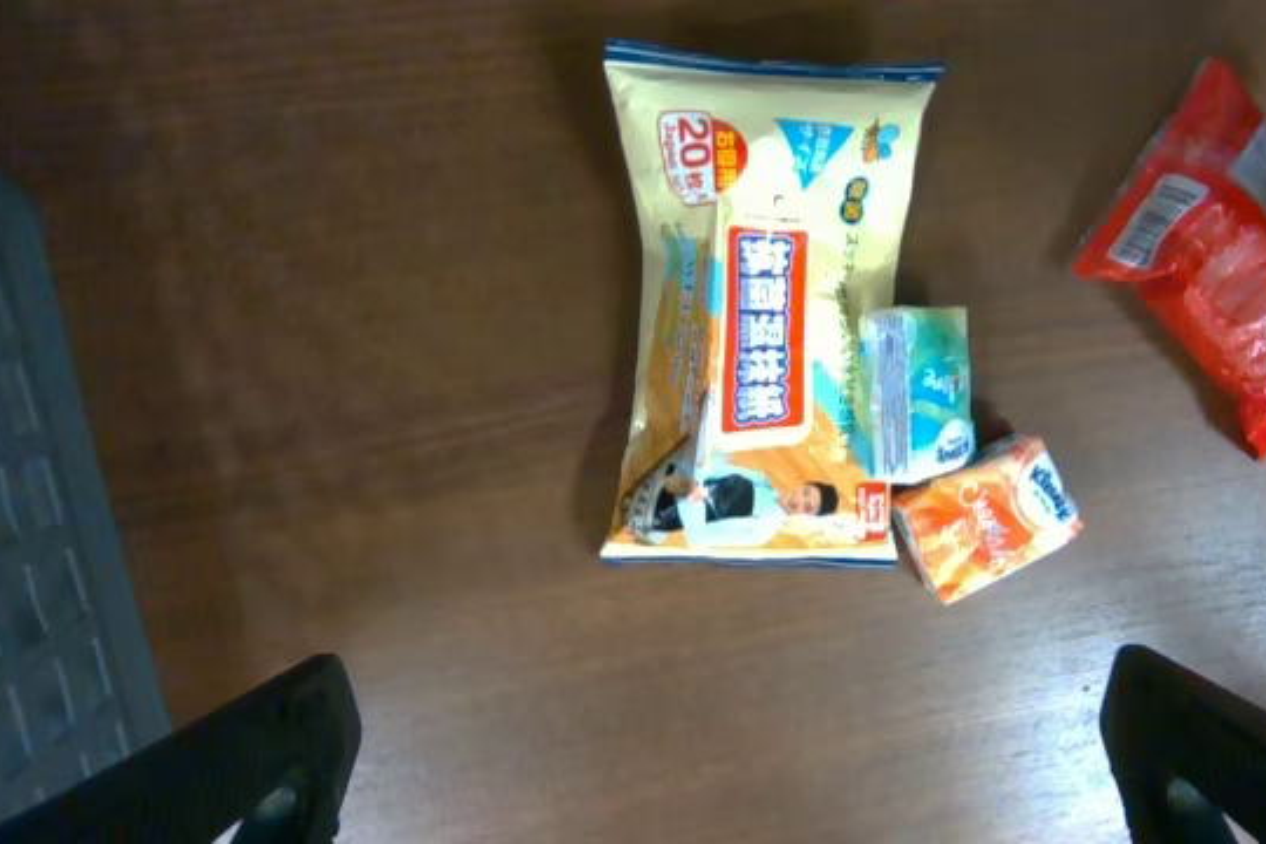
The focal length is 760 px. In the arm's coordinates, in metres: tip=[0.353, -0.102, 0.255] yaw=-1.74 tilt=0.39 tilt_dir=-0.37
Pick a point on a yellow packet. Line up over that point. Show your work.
Yellow packet: at (767, 144)
Going straight down, the gripper lands at: (689, 467)
Error right in the image ≈ 0.029 m
Error up in the image ≈ 0.127 m
Image right, in the arm's axes = (cos(yaw), sin(yaw)) = (cos(-1.74), sin(-1.74)) = (-0.168, -0.986)
Image up, in the arm's axes = (-sin(yaw), cos(yaw)) = (0.986, -0.168)
Move = error right · image right + error up · image up = 0.029 · (-0.168, -0.986) + 0.127 · (0.986, -0.168) = (0.120, -0.050) m
Goal = tip + move = (0.353, -0.102) + (0.120, -0.050) = (0.473, -0.152) m
Distance to move = √(0.120² + (-0.050)²) = 0.130 m
Lined up before the move (within 0.02 m)? 0.130 ≥ 0.02, so no
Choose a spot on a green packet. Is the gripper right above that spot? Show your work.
Green packet: at (913, 423)
Going straight down, the gripper lands at: (689, 467)
Error right in the image ≈ 0.092 m
Error up in the image ≈ 0.019 m
Image right, in the arm's axes = (cos(yaw), sin(yaw)) = (cos(-1.74), sin(-1.74)) = (-0.168, -0.986)
Image up, in the arm's axes = (-sin(yaw), cos(yaw)) = (0.986, -0.168)
Move = error right · image right + error up · image up = 0.092 · (-0.168, -0.986) + 0.019 · (0.986, -0.168) = (0.003, -0.094) m
Goal = tip + move = (0.353, -0.102) + (0.003, -0.094) = (0.356, -0.196) m
Distance to move = √(0.003² + (-0.094)²) = 0.094 m
Lined up (within 0.02 m)? 0.094 ≥ 0.02, so no
